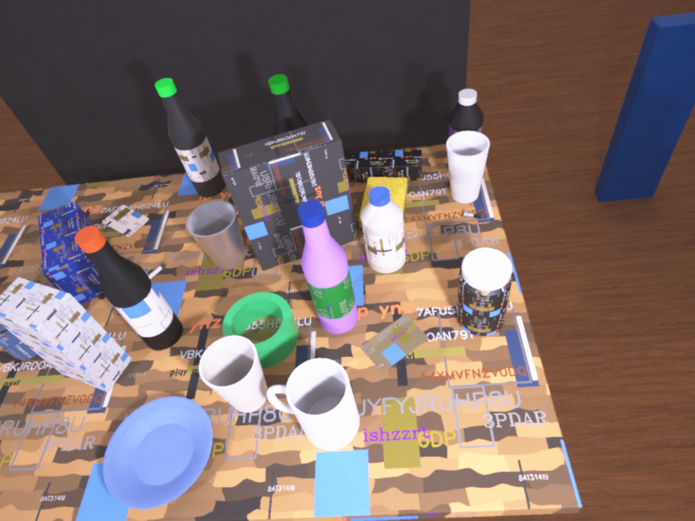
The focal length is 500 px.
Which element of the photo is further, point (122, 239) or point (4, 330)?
point (122, 239)

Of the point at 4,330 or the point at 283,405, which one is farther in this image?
the point at 4,330

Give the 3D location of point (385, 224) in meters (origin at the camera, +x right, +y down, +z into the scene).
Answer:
(0.055, -0.052, 0.725)

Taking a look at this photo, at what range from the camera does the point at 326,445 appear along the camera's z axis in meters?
0.621

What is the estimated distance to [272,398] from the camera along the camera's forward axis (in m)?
0.621

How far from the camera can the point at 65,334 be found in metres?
0.641

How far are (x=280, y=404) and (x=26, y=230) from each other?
2.297ft

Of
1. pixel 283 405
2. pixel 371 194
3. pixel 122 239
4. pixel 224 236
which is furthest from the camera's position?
pixel 122 239

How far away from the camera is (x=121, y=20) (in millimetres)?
1028

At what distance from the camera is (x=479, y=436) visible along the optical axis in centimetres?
62.2

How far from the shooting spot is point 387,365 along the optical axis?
2.295ft

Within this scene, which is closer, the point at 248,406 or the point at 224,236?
the point at 248,406

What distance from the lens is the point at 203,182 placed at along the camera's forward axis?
95.6cm

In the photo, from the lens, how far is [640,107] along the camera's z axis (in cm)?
164.0

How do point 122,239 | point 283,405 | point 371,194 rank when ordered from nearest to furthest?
1. point 283,405
2. point 371,194
3. point 122,239

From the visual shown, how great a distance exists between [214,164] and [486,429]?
2.185ft

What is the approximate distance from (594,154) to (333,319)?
187.8 centimetres

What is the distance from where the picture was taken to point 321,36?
105.6cm

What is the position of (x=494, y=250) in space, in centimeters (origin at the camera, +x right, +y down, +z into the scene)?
(19.1, -1.3, 64.8)

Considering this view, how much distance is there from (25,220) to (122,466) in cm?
62.4

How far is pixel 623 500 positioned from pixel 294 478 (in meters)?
1.104

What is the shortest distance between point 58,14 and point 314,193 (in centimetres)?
72.1

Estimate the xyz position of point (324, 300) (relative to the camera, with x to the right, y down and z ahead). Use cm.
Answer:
(-3.1, 5.4, 67.8)
